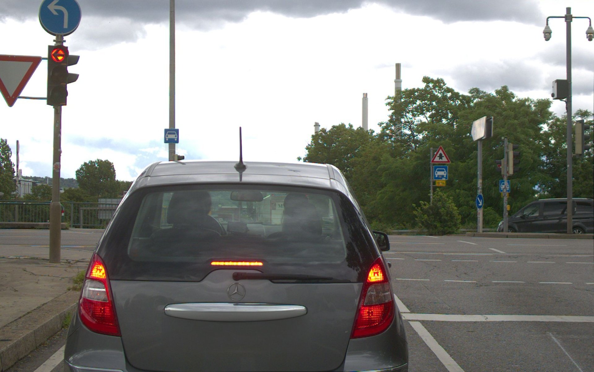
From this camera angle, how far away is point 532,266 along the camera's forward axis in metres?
18.8

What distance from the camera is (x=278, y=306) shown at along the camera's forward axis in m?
5.08

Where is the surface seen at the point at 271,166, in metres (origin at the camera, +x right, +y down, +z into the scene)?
(-0.14, -0.09, 6.22)

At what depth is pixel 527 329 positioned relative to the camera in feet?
34.9

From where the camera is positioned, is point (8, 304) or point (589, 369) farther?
point (8, 304)

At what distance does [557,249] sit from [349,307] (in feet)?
63.3

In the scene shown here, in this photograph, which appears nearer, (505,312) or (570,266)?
(505,312)

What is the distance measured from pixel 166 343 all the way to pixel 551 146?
5191 cm

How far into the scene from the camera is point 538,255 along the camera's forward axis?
21439 mm

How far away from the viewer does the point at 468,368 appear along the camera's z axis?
8.37 m

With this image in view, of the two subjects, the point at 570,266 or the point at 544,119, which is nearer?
the point at 570,266

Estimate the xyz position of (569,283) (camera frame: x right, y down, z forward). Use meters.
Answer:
(4.09, 1.49, 15.82)

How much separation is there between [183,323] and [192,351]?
177mm

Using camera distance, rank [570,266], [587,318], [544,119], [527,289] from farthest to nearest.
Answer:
[544,119]
[570,266]
[527,289]
[587,318]

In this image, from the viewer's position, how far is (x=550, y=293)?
1431 cm

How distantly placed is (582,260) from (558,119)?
3820cm

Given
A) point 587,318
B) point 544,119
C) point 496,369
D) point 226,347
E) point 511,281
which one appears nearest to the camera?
point 226,347

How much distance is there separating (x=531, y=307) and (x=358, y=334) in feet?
26.0

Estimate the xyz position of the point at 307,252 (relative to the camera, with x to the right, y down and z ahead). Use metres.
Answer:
(0.06, 0.37, 5.57)

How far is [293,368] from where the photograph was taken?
5.05 m

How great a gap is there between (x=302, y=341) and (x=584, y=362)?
14.6ft

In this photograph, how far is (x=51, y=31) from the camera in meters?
17.2

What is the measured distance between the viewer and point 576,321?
37.4 ft
